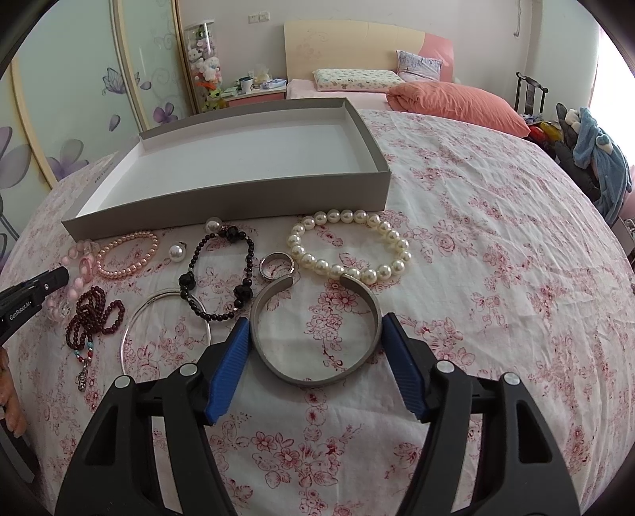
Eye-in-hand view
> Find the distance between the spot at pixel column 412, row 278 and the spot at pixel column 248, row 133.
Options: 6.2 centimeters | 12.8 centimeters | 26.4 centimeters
26.4 centimeters
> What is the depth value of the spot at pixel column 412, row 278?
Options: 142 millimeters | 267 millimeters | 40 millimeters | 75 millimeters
142 millimeters
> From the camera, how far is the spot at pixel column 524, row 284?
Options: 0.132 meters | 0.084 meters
0.132 meters
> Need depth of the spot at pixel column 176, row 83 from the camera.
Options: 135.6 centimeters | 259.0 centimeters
135.6 centimeters
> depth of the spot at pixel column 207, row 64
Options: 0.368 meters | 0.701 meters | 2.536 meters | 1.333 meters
1.333 meters
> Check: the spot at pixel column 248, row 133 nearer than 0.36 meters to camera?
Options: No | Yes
Yes
